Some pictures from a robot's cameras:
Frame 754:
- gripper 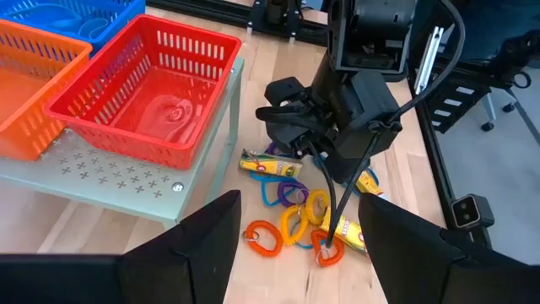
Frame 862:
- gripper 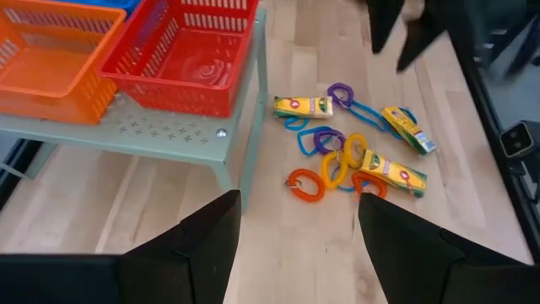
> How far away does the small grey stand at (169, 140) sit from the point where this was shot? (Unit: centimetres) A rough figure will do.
25 centimetres
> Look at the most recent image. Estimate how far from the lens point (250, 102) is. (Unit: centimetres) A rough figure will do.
47 centimetres
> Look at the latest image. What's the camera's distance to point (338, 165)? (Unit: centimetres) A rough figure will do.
41 centimetres
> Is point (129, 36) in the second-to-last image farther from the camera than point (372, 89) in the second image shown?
No
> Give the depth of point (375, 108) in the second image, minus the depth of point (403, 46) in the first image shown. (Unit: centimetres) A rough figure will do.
20 centimetres
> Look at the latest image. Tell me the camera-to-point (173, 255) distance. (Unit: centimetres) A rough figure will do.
6 centimetres
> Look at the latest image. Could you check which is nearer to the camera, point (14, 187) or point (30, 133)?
Point (30, 133)
